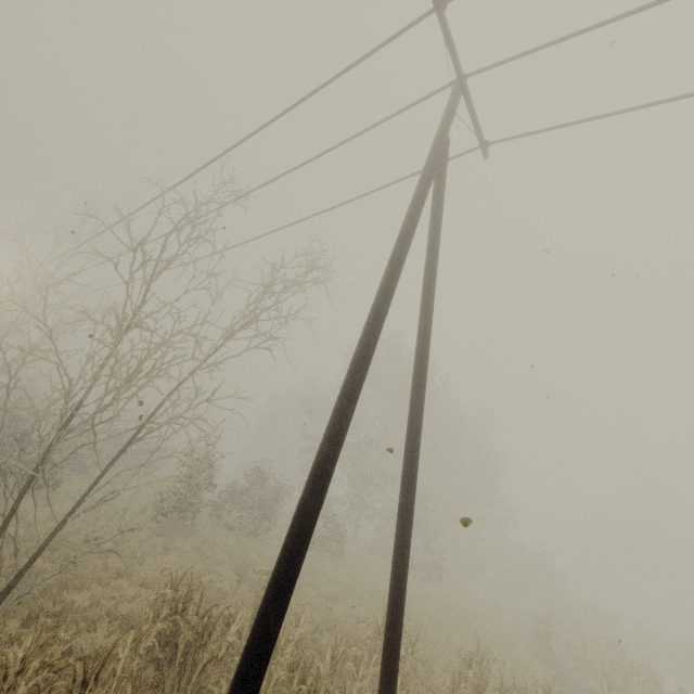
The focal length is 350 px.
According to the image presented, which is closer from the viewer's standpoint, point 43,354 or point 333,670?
point 333,670

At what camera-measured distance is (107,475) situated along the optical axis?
891 inches

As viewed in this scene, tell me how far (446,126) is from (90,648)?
11.9 meters

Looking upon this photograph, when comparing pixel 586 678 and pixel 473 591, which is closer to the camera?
pixel 586 678

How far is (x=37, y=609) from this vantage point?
23.4 ft

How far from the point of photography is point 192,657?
21.0ft

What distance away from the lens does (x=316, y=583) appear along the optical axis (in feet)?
49.5

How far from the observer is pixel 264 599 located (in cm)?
337

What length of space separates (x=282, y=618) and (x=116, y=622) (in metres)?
7.39

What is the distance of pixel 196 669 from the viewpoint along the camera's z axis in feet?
21.0

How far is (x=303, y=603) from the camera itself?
12.7 m

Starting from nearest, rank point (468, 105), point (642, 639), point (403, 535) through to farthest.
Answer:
point (403, 535) → point (468, 105) → point (642, 639)

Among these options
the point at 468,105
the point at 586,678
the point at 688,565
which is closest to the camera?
the point at 468,105

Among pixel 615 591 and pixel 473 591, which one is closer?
pixel 473 591

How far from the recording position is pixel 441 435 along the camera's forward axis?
98.9 ft
